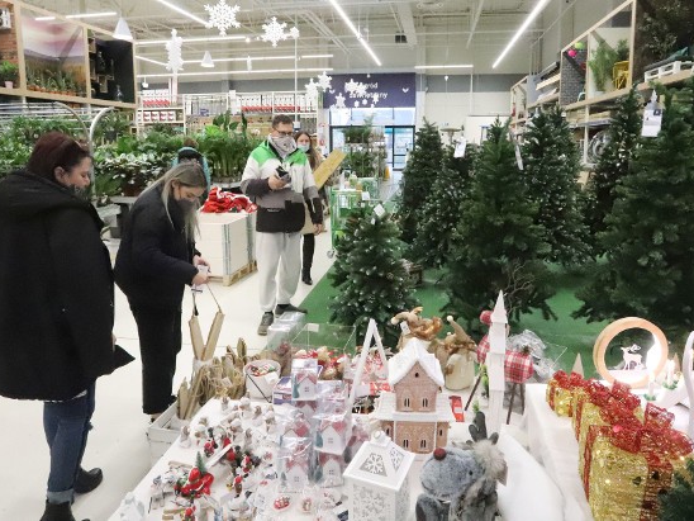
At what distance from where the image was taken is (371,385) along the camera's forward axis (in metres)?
2.43

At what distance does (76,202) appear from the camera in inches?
78.5

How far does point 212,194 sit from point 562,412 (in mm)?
5233

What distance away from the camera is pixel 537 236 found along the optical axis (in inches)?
155

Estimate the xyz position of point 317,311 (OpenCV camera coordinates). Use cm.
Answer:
(-26, 45, 513)

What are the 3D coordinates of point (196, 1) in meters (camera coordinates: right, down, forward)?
(-4.19, -7.22, 16.31)

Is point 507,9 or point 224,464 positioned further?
point 507,9

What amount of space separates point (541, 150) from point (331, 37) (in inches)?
555

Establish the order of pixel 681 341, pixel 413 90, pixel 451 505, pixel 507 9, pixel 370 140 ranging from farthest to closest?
pixel 413 90 → pixel 507 9 → pixel 370 140 → pixel 681 341 → pixel 451 505

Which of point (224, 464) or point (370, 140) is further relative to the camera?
point (370, 140)

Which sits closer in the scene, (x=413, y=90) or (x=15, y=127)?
(x=15, y=127)

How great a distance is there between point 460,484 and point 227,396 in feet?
4.53

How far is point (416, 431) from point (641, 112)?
531 cm

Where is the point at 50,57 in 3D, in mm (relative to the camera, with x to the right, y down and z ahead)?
(-3966, -2707, 7818)

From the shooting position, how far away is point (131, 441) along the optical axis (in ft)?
9.45

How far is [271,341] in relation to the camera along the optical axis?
3.10m

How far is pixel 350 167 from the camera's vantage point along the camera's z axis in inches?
419

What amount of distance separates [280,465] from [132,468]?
126 cm

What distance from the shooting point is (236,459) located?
192 cm

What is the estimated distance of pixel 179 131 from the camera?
38.0 ft

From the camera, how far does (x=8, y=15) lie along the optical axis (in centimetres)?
696

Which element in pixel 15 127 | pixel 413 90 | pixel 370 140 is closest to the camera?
pixel 15 127

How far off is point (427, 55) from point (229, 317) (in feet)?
64.3
